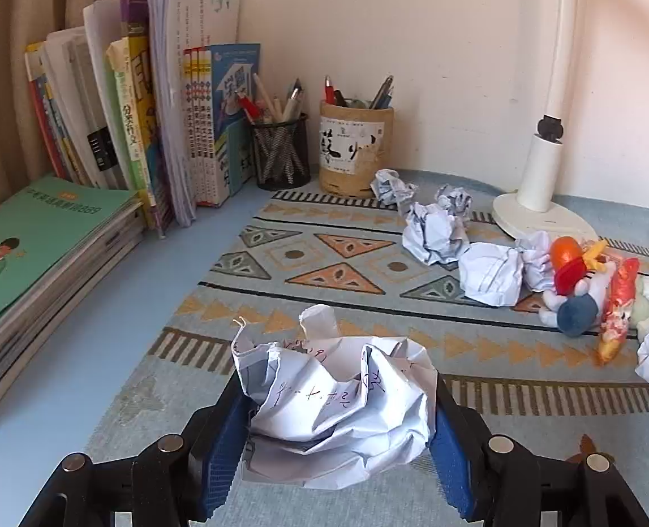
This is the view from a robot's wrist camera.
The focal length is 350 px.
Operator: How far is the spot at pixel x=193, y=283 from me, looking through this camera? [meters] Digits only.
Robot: 0.299
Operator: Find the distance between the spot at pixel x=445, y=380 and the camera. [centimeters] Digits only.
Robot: 21.0
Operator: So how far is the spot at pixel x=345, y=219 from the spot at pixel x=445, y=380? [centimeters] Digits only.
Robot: 23.4
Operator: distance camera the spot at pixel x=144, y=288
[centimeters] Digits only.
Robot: 29.3
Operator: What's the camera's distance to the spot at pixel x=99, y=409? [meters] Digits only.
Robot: 0.184
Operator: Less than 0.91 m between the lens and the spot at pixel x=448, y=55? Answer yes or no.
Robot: yes
